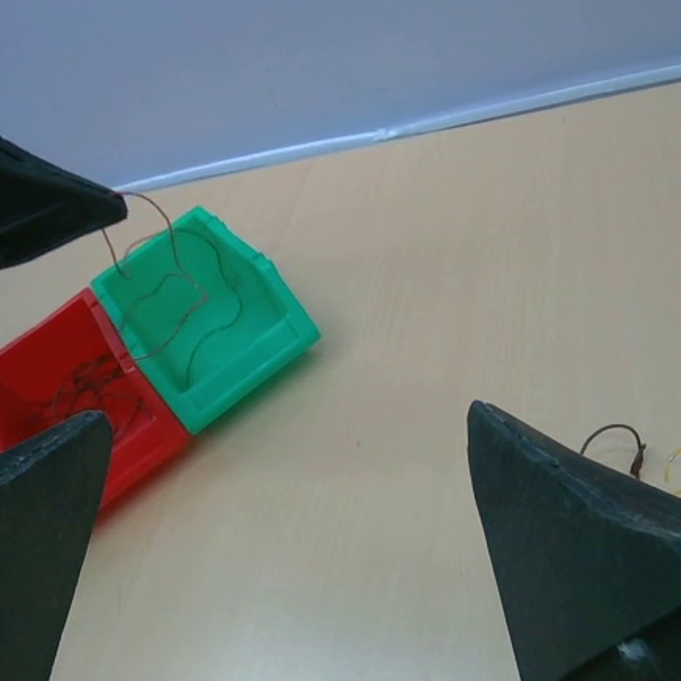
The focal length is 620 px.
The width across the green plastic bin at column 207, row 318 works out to 12.0cm.
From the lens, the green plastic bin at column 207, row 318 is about 56.9cm away.
